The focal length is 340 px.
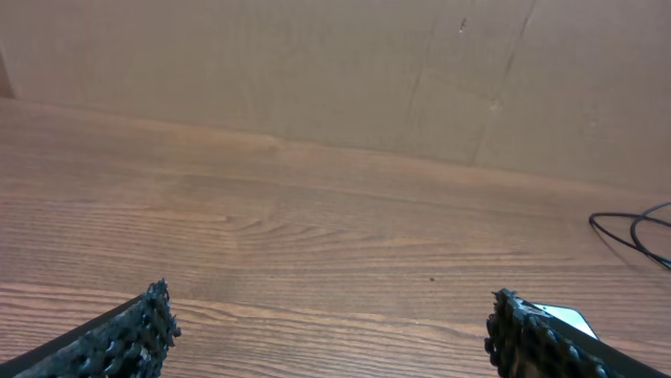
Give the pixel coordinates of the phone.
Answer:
(560, 314)

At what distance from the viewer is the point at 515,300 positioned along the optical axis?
89 millimetres

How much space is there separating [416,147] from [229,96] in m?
0.340

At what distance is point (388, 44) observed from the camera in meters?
0.537

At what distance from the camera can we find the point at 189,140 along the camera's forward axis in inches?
21.13

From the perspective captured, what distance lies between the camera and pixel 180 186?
1.394ft

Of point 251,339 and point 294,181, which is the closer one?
point 251,339

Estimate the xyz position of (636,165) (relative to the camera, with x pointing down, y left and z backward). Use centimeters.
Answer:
(-4.9, -58.8, -65.9)

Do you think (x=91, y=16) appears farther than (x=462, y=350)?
Yes

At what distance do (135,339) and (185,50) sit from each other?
0.551m

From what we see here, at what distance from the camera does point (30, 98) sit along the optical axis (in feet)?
1.836

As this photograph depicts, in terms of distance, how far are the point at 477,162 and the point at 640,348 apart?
0.381 metres

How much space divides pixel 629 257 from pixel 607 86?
1.006 feet

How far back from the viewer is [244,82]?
0.558 meters

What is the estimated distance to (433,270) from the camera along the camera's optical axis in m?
0.368

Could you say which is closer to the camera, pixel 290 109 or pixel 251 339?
pixel 251 339

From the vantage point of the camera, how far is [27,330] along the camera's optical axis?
0.789ft

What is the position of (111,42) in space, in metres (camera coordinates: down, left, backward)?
(-0.228, 0.347, -0.521)
